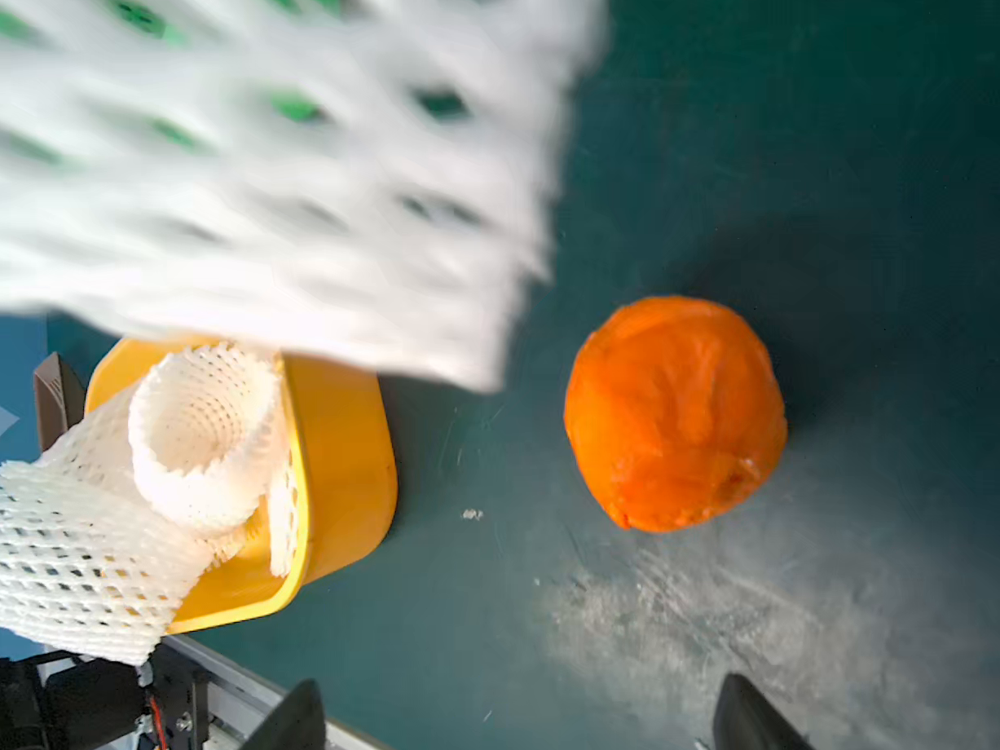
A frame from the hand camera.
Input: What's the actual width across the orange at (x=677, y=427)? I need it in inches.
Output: About 2.3 inches.
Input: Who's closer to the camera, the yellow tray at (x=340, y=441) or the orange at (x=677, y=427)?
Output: Going with the orange.
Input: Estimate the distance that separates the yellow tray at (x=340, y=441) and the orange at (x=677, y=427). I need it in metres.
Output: Looks like 0.164 metres.
